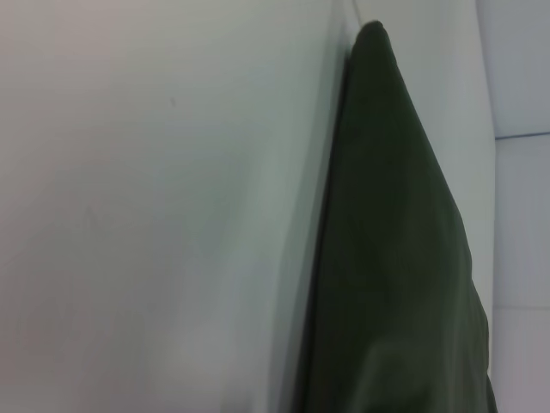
depth at the spot at column 186, row 299 (m): 0.153
the spot at column 143, row 157 depth estimate (m): 0.141
camera-to-spot at column 395, row 266 distance (m): 0.229
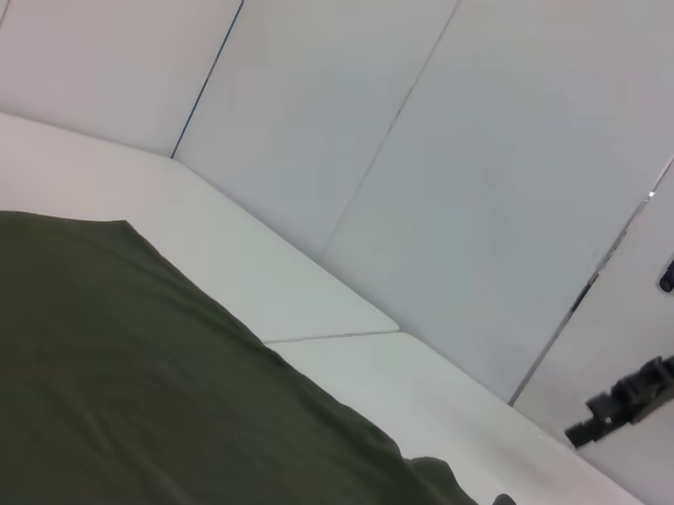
depth at the spot at column 237, row 475 (m): 0.444
the spot at column 313, row 97 depth estimate (m): 1.083
camera-to-spot at column 357, row 245 distance (m): 1.045
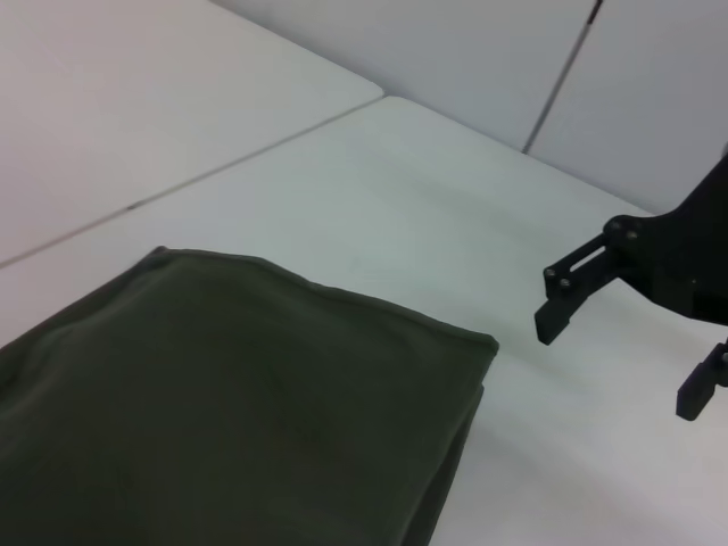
depth at the spot at column 323, row 461 (m): 0.361
the spot at column 356, row 439 depth estimate (m): 0.380
camera-to-spot at column 185, row 454 distance (m): 0.338
